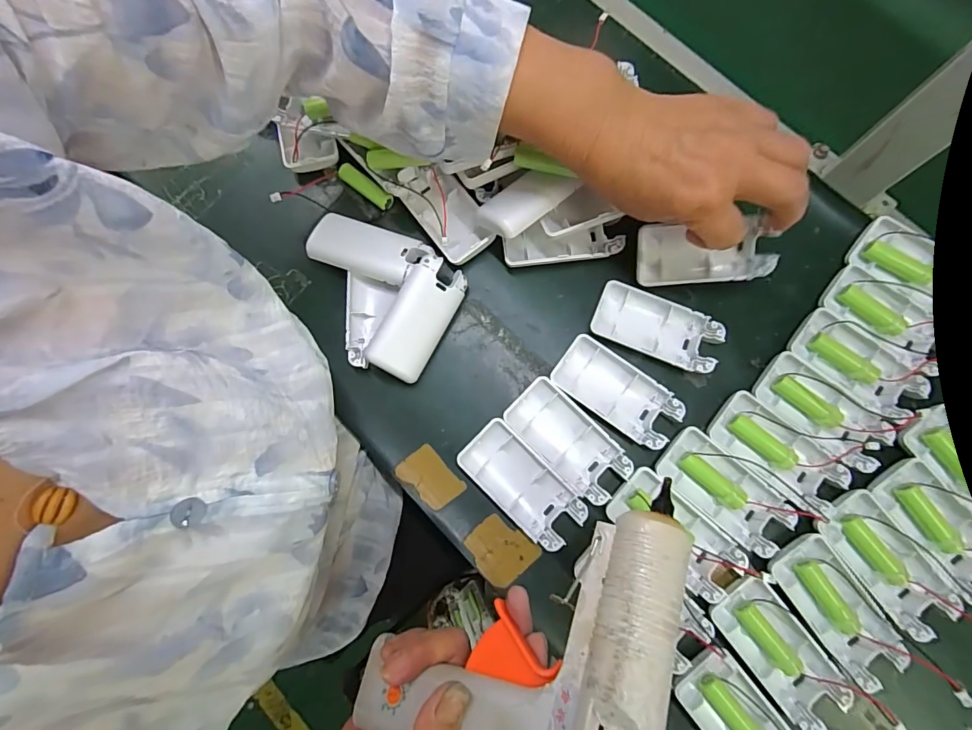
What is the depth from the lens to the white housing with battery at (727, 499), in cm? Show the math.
Edges: (663, 454), (779, 549)
Actual size across the line of sight ~ 10.6 cm
Size in the image = sqrt((779 - 663)**2 + (549 - 454)**2) = 150 px
Focal length ~ 450 px
Distance from the camera = focal length * actual size / size in the image = 450 * 10.6 / 150 = 31.8 cm
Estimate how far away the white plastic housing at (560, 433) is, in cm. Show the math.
Edges: (513, 402), (610, 499)
Actual size across the line of sight ~ 10.0 cm
Size in the image = sqrt((610 - 513)**2 + (499 - 402)**2) = 137 px
Distance from the camera = focal length * actual size / size in the image = 450 * 10.0 / 137 = 32.8 cm
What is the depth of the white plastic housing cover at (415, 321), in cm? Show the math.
Edges: (442, 260), (384, 370)
Actual size across the line of sight ~ 9.5 cm
Size in the image = sqrt((442 - 384)**2 + (370 - 260)**2) = 124 px
Distance from the camera = focal length * actual size / size in the image = 450 * 9.5 / 124 = 34.5 cm
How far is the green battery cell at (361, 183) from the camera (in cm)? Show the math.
Edges: (339, 166), (391, 206)
Actual size across the line of sight ~ 5.5 cm
Size in the image = sqrt((391 - 339)**2 + (206 - 166)**2) = 66 px
Distance from the camera = focal length * actual size / size in the image = 450 * 5.5 / 66 = 37.5 cm
